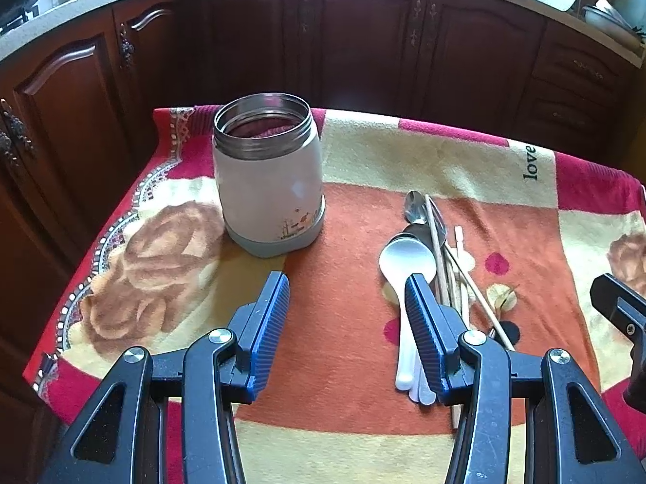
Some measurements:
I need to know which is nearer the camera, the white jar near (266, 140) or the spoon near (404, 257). It's the white jar.
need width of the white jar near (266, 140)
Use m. About 0.09m, judging by the image.
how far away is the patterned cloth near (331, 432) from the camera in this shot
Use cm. It's 18cm away.
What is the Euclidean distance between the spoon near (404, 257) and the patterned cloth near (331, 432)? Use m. It comes to 0.17m.
